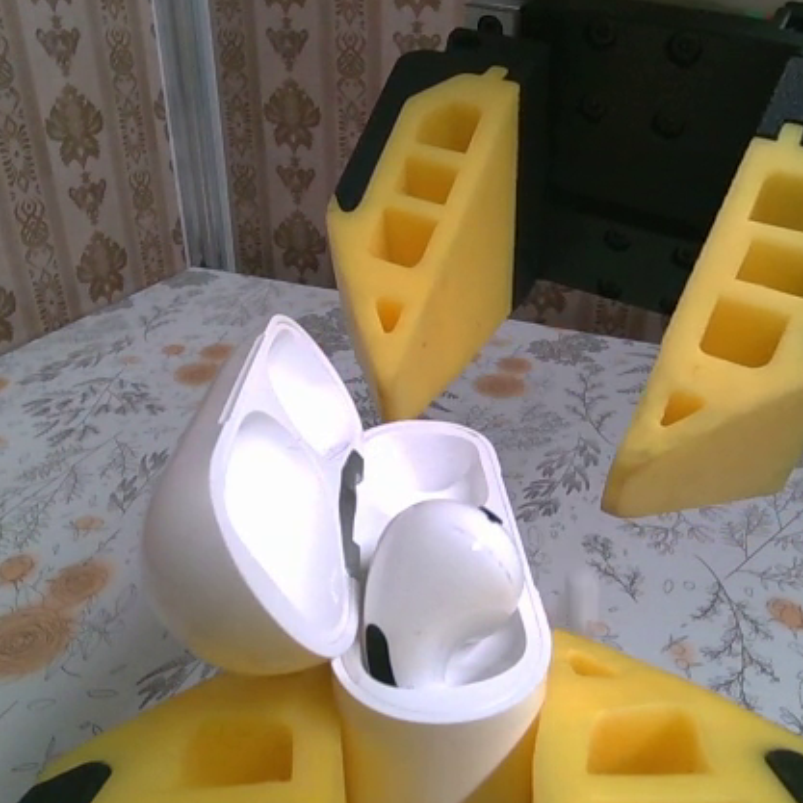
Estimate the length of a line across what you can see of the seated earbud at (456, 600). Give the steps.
True span ≈ 1.4 cm
Edges: (366, 578), (512, 614)
Span in the image = √((512 − 366)² + (614 − 578)²) = 150 px
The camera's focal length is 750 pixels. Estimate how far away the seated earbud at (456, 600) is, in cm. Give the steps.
Distance = focal length × true span ÷ span in the image = 750 × 1.4 ÷ 150 = 7.0 cm
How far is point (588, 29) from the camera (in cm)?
14.4
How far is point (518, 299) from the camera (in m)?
0.182
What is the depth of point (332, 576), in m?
0.072
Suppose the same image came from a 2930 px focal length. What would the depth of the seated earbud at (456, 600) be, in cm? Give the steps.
Distance = focal length × true span ÷ span in the image = 2930 × 1.4 ÷ 150 = 27.3 cm
